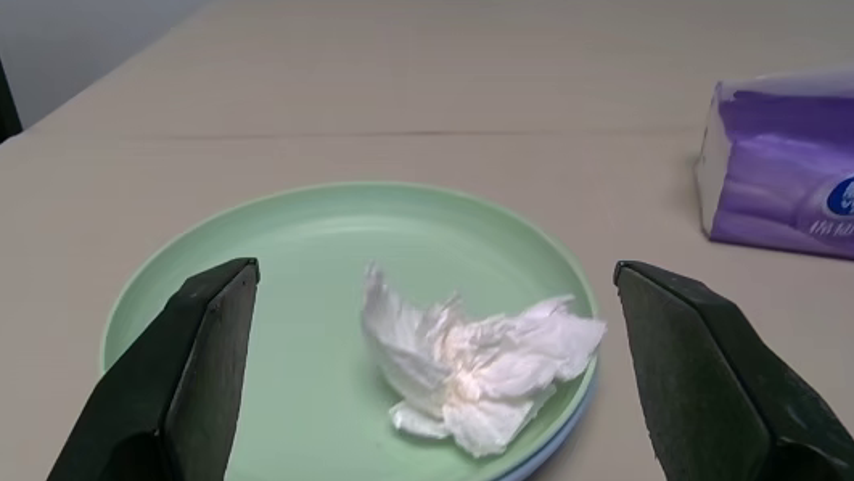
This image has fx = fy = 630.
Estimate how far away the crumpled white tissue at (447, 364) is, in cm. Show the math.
Physical span ≈ 6.4 cm
Edge pixels: (374, 354), (566, 382)
Span in pixels = √((566 - 374)² + (382 - 354)²) = 194 px
Distance from the camera = focal length · physical span / span in pixels = 630 · 6.4 / 194 = 20.8 cm
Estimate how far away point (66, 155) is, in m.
0.47
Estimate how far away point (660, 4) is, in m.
0.80
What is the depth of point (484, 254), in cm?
28.8
